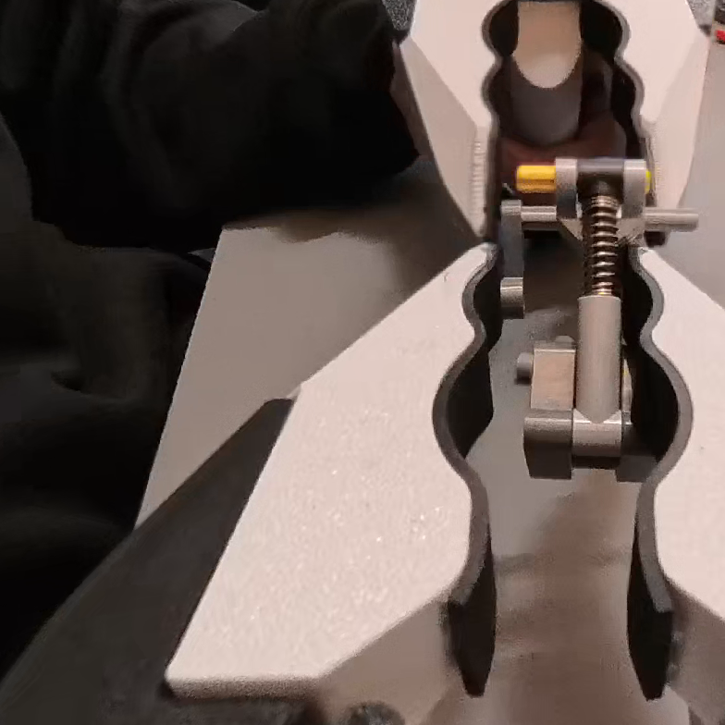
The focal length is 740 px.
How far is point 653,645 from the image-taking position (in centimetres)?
7.1

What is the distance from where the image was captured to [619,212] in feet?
0.401

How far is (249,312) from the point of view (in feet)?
1.067

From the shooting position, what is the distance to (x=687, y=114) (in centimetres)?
15.5

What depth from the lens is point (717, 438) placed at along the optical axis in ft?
0.262

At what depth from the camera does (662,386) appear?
0.304 ft
